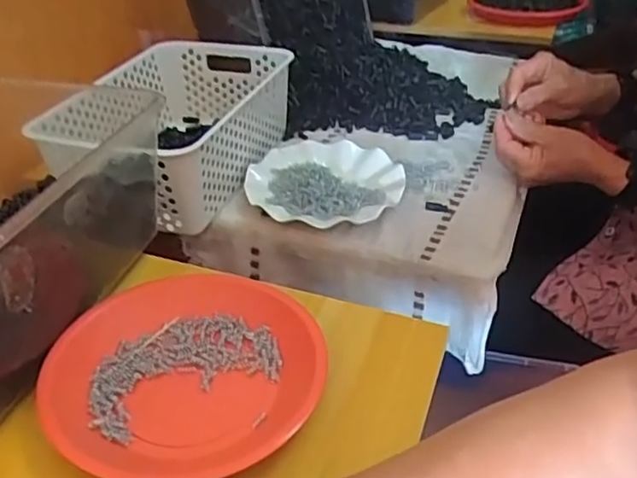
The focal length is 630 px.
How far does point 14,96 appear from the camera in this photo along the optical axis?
71.0cm

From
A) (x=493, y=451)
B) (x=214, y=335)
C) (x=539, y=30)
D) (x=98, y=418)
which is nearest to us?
(x=493, y=451)

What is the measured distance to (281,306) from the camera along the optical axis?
1.648 ft

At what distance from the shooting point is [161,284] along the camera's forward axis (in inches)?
20.39

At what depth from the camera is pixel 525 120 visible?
0.733 metres

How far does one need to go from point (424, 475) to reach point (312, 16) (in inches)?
33.51

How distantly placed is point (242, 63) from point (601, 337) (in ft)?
1.885

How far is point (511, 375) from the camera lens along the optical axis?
71.9 centimetres

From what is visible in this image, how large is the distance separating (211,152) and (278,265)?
0.146 meters

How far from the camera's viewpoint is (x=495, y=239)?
664mm

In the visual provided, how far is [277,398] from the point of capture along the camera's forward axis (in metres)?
0.447

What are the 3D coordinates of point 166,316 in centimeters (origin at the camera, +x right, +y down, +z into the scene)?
(-12.4, 6.3, 51.2)

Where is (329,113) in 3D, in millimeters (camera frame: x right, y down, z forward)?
(15, -182, 906)

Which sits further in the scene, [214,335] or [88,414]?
[214,335]

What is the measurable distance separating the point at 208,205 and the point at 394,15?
77.3 centimetres

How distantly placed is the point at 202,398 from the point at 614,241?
0.571 metres

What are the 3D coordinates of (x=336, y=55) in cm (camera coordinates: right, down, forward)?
(2.8, -28.3, 96.9)

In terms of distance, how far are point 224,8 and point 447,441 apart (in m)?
0.750

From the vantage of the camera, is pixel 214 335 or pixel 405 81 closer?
pixel 214 335

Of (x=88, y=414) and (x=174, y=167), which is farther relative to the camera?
(x=174, y=167)

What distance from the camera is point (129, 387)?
17.90 inches

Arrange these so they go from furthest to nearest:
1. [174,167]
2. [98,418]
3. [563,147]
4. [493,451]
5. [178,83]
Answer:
[178,83]
[563,147]
[174,167]
[98,418]
[493,451]

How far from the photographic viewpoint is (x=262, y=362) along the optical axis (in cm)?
47.6
